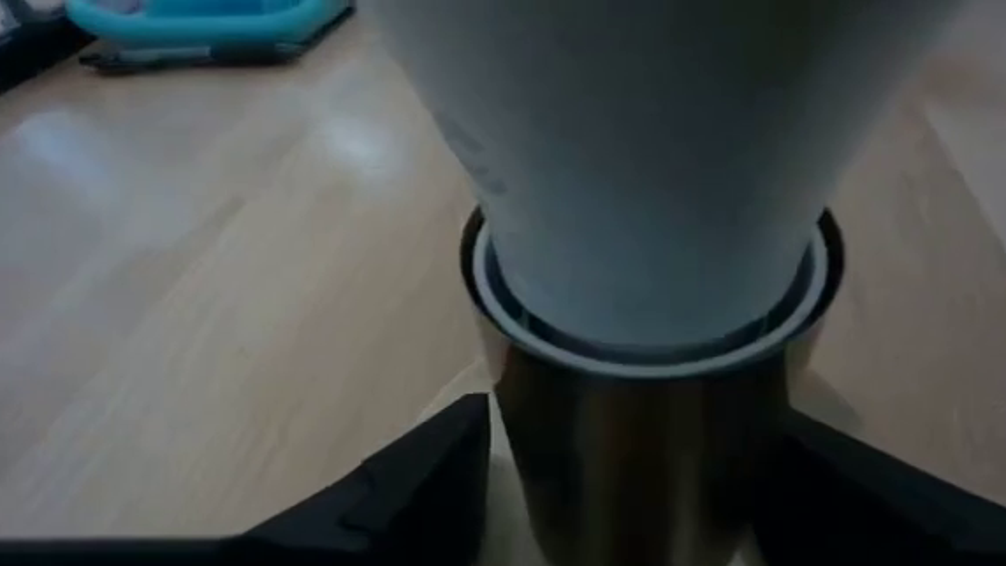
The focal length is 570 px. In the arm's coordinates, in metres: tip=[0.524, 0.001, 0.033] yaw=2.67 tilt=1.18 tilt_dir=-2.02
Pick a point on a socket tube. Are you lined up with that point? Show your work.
Socket tube: pixel (630, 475)
Going straight down, the gripper lands at: (615, 492)
Gap right in the image ≈ 0.001 m
Gap up in the image ≈ -0.025 m, ignoring height (the point only appears above the landing spot because of the viewpoint)
Image right, in the arm's axes = (cos(yaw), sin(yaw)) = (cos(2.67), sin(2.67)) = (-0.891, 0.454)
Image up, in the arm's axes = (-sin(yaw), cos(yaw)) = (-0.454, -0.891)
Move = gap right × image right + gap up × image up = 0.001 × (-0.891, 0.454) + (-0.025) × (-0.454, -0.891) = (0.010, 0.023) m
Target = tip + move = (0.524, 0.001) + (0.010, 0.023) = (0.534, 0.024) m
Length of the move = √(0.010² + 0.023²) = 0.025 m
Lined up (within 0.02 m)? 0.025 ≥ 0.02, so no
